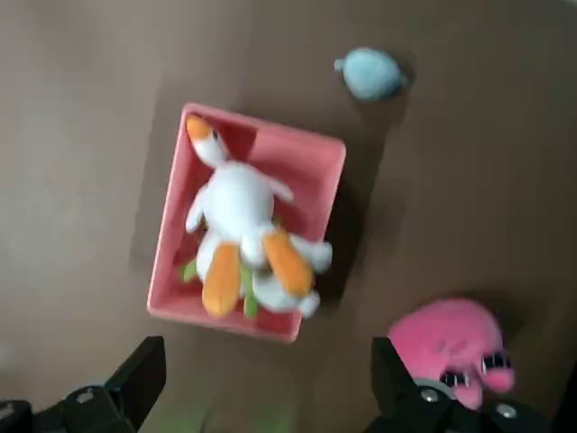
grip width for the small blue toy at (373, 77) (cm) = 7.5
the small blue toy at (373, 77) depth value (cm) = 52.9
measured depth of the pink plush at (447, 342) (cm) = 56.1
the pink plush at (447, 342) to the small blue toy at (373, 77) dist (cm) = 43.6
